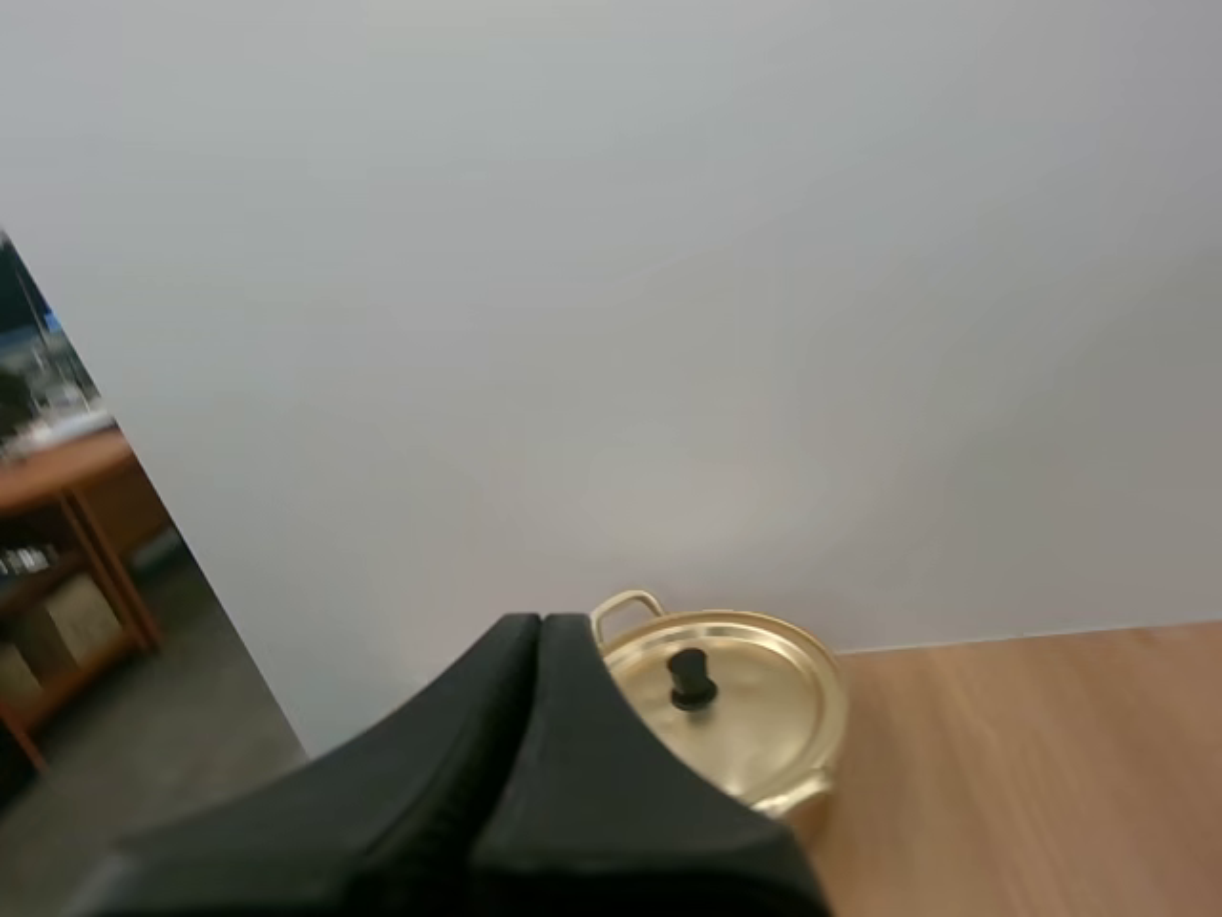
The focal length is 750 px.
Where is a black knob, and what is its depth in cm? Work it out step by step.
Position in the image: (688, 677)
Endpoints: (688, 648), (695, 708)
Apparent span = √((695 − 688)² + (708 − 648)²) = 60 px
True span ≈ 3.3 cm
Depth = focal length × true span / apparent span = 750 × 3.3 / 60 = 41.2 cm
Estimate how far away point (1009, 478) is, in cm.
46.3
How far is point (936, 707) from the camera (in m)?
0.470
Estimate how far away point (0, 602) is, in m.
2.026
